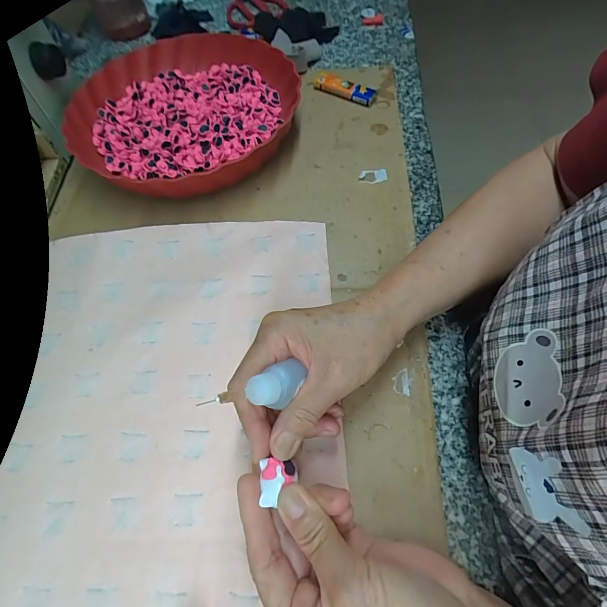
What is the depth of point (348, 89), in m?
0.430
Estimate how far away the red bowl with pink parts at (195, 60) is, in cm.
39.8
